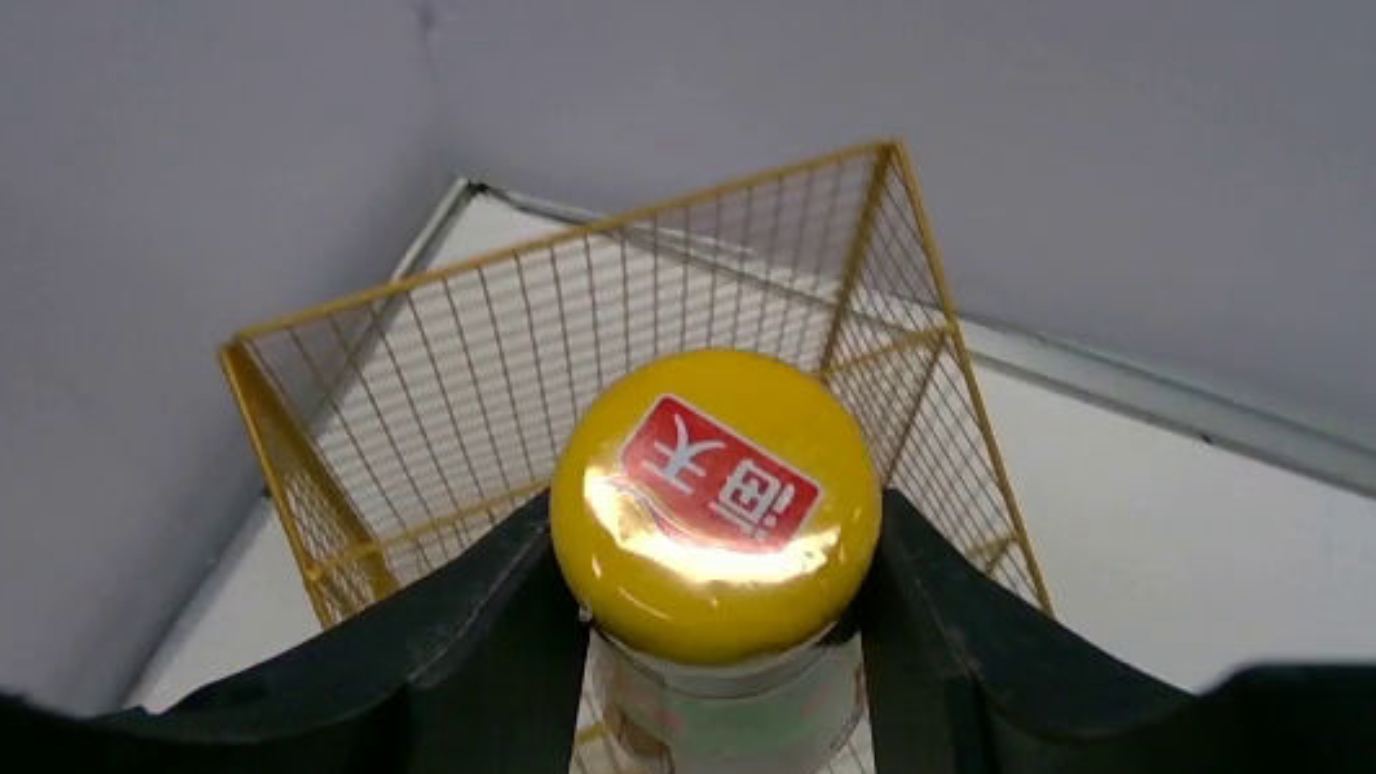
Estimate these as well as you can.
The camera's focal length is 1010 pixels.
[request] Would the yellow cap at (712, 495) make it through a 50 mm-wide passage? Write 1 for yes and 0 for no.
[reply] 1
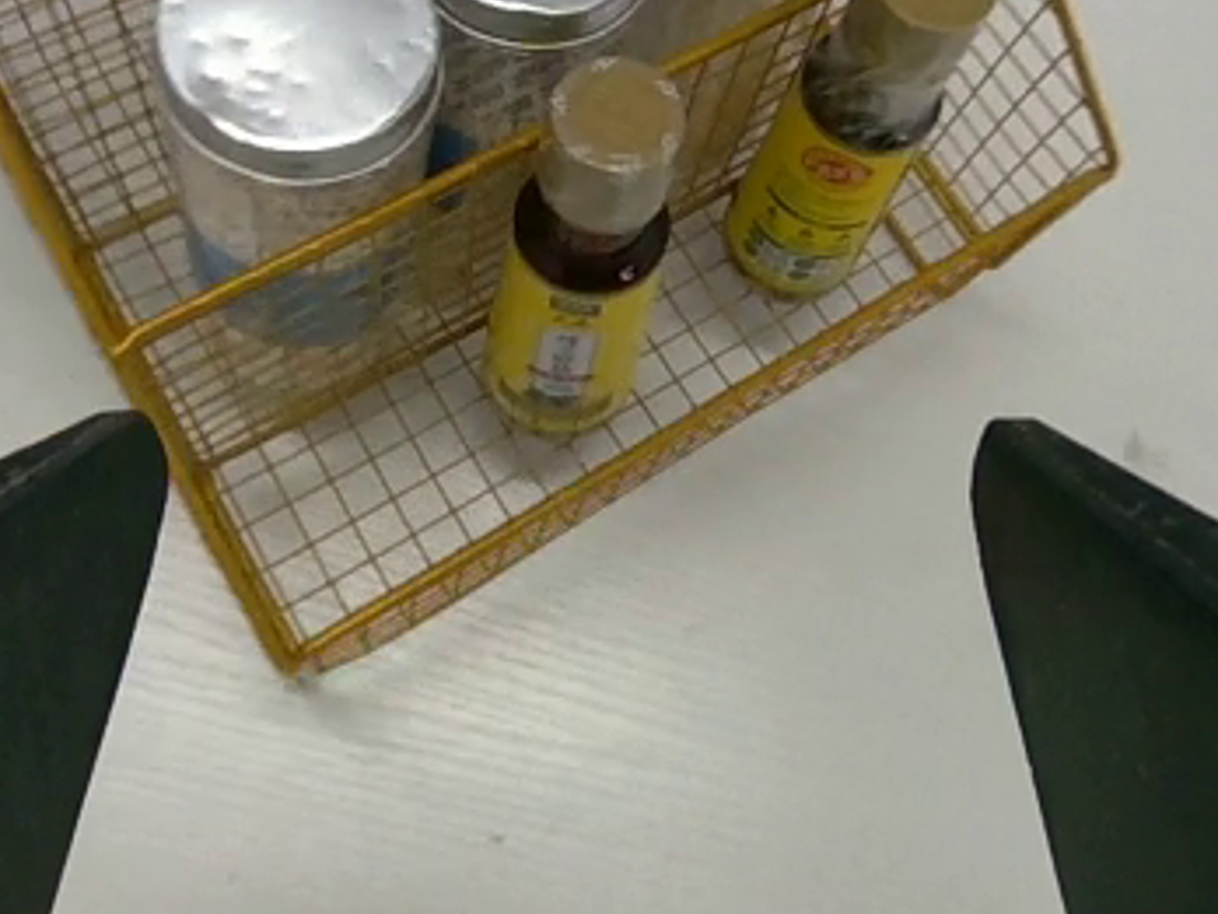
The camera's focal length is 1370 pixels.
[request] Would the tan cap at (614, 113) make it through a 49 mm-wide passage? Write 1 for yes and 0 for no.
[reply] 1
